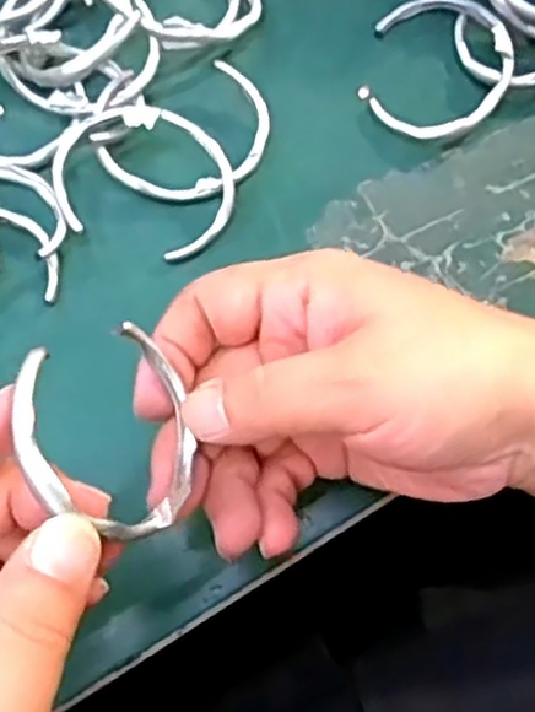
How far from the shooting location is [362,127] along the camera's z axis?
336 millimetres

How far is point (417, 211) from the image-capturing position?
325 mm

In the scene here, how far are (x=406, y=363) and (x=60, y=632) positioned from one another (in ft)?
0.349

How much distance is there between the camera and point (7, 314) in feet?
1.039

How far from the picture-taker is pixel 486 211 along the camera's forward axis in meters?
0.323

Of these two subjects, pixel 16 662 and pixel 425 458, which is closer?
pixel 16 662

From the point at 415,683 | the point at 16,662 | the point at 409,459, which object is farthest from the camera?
the point at 415,683

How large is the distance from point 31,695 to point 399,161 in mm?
234

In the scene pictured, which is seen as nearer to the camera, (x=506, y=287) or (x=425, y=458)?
(x=425, y=458)

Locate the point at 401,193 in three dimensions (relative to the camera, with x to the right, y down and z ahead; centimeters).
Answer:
(5.2, -6.3, 32.7)

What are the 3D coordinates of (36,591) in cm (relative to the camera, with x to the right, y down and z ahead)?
(-5.0, 5.1, 18.5)

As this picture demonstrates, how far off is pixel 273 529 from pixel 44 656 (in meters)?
0.085

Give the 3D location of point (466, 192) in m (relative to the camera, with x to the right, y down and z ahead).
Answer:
(0.077, -0.064, 0.326)

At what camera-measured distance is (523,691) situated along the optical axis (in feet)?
0.794

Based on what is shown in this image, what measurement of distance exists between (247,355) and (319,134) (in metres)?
0.120

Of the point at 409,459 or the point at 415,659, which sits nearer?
the point at 409,459

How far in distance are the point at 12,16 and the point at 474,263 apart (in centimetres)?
20.9

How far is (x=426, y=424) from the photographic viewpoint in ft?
0.735

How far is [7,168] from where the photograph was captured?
32.5 cm

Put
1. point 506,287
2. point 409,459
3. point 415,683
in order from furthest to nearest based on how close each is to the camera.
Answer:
point 506,287
point 415,683
point 409,459

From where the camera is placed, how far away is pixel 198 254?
0.319 meters

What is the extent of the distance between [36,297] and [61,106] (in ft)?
0.252

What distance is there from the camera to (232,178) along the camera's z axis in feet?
1.042
